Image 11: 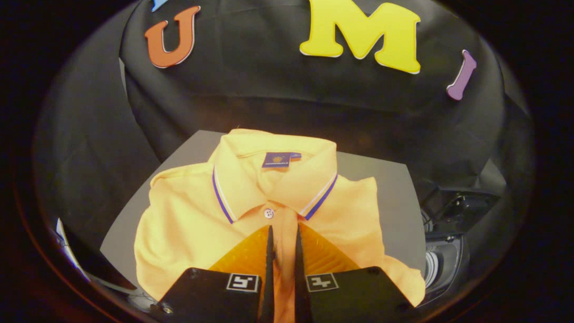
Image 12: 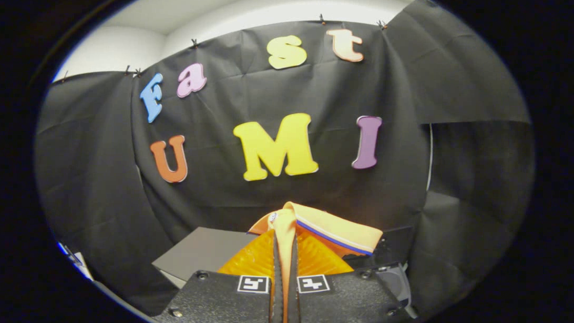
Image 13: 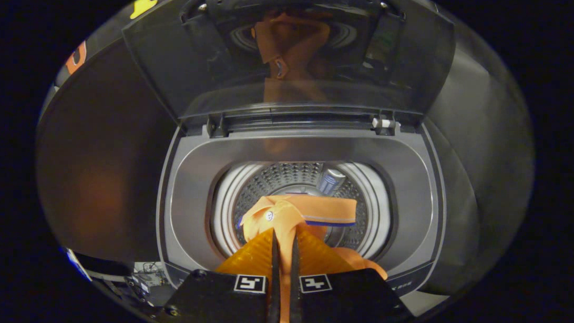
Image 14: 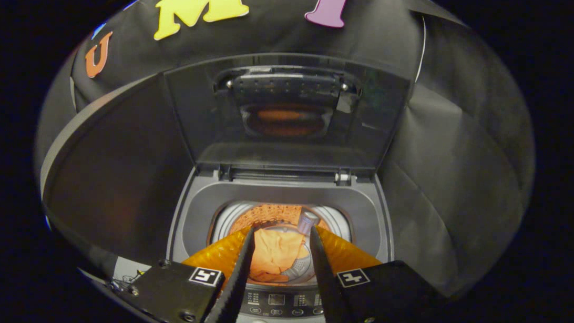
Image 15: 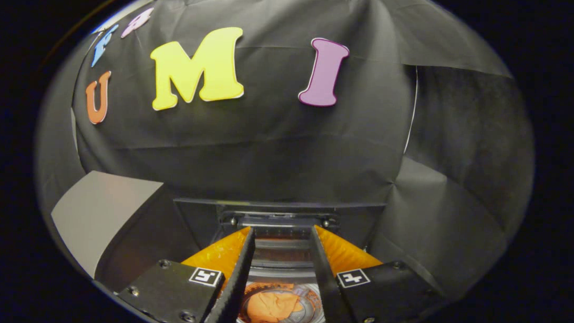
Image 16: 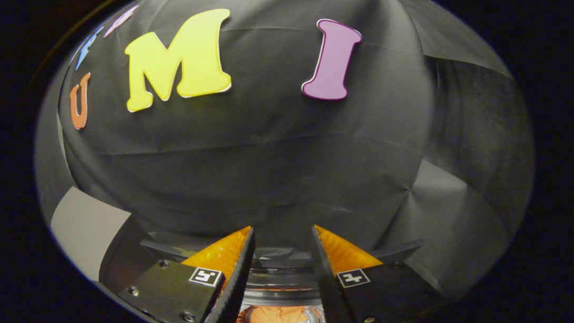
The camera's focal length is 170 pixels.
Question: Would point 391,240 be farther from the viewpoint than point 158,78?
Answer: yes

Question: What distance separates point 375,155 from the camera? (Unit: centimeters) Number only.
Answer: 50.5

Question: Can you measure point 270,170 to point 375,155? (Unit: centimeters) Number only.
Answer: 35.2

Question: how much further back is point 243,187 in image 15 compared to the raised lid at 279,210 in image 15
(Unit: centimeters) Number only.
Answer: 46.3

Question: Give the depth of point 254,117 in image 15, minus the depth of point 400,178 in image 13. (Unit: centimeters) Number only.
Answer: 34.7

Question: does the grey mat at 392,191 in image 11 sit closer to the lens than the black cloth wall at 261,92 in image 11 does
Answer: yes

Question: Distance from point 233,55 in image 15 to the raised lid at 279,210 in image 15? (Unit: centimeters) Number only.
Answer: 51.7

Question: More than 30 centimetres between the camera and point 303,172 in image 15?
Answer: yes

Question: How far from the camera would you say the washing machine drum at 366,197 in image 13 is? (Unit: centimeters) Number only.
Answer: 23.9

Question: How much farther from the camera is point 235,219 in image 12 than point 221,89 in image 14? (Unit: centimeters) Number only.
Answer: 66.7

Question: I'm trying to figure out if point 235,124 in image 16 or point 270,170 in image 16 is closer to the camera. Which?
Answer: point 235,124 in image 16

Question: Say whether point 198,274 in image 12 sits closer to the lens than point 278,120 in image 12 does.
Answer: yes

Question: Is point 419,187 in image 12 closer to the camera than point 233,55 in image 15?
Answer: no

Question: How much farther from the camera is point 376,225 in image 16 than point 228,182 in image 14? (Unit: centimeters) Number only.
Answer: 28.4

